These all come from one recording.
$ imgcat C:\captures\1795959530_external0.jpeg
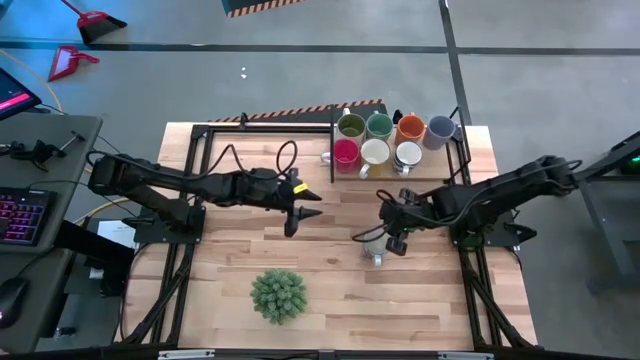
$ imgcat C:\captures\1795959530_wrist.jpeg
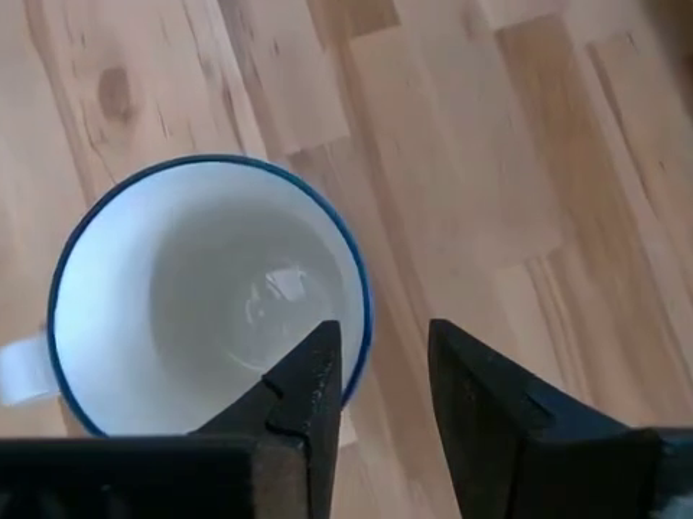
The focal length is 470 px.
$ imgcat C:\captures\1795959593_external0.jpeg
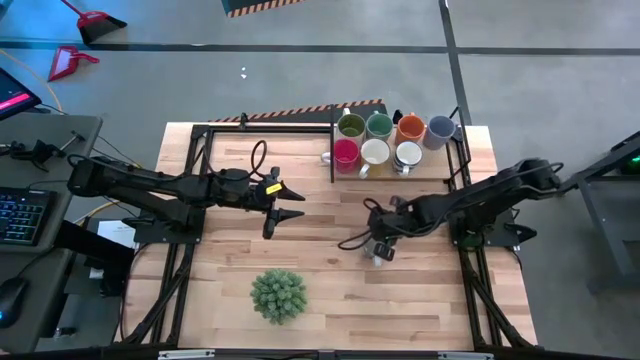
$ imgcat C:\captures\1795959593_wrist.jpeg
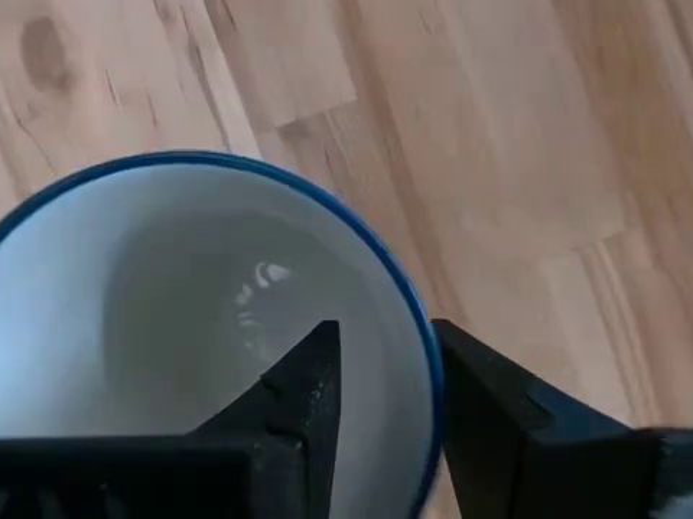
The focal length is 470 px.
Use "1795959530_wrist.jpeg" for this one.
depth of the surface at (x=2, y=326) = 22.7 centimetres
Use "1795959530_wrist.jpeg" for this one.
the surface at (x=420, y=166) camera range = 23.7 centimetres
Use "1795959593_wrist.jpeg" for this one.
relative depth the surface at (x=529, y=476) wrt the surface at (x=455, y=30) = -12.7 centimetres
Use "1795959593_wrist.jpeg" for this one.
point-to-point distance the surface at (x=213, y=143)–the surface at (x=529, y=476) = 16.2 centimetres
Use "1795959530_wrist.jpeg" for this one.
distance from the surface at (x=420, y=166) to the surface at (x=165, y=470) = 21.8 centimetres
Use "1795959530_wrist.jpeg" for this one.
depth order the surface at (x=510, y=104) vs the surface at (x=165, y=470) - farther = The surface at (x=510, y=104)
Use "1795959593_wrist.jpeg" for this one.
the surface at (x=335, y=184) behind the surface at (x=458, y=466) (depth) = 10.0 centimetres
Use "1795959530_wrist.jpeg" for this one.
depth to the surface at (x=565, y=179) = 23.7 centimetres
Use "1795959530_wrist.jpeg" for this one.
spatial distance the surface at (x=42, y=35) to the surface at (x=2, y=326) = 15.3 centimetres
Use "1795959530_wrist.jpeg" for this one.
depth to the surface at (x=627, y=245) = 23.3 centimetres
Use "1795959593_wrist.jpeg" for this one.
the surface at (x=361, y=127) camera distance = 18.5 centimetres
